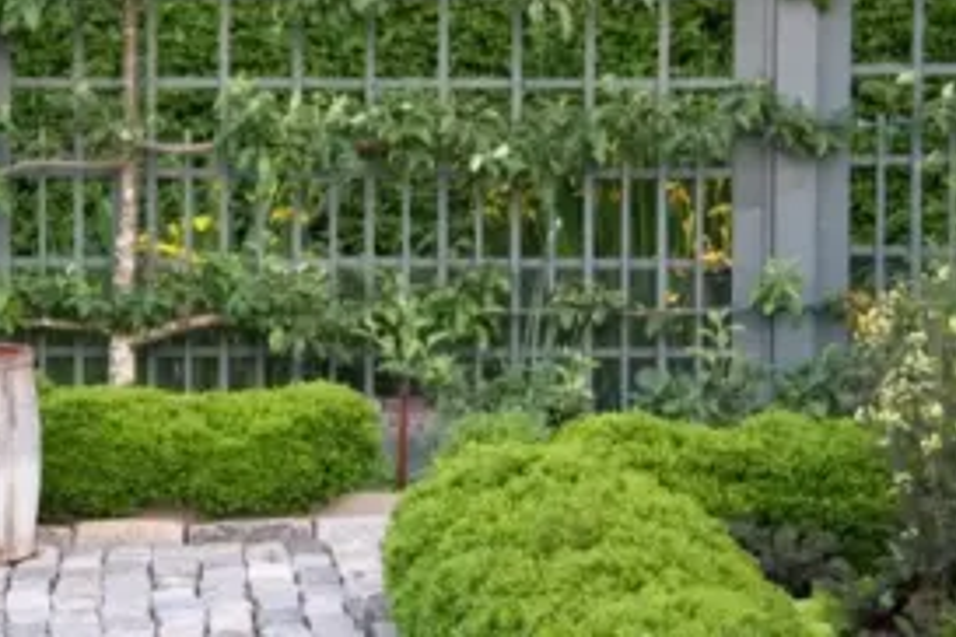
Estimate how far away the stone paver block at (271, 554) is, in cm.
625.8
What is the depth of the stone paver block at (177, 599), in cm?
582.6
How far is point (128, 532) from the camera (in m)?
6.56
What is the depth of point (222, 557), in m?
6.29
